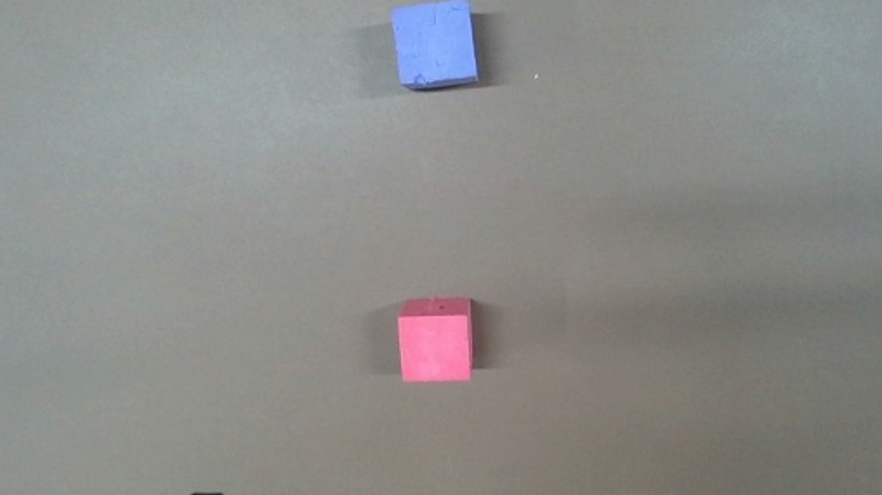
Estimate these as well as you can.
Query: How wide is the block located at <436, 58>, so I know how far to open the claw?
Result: My estimate is 6.1 centimeters.
